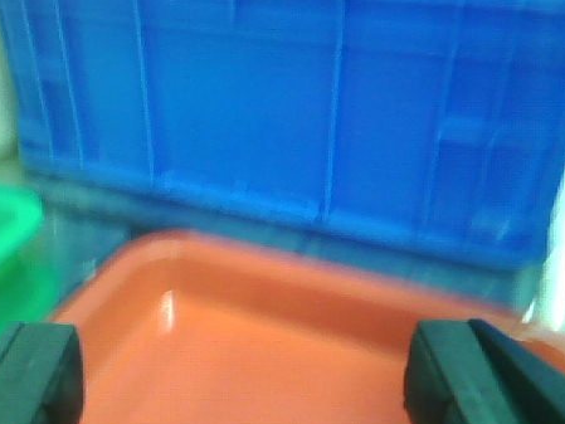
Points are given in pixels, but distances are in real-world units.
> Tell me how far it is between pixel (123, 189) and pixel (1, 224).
0.102 metres
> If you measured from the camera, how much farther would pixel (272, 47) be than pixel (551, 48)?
0.052 metres
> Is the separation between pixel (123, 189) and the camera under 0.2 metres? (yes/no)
no
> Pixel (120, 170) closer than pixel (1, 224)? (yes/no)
no
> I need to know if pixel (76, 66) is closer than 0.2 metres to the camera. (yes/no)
no
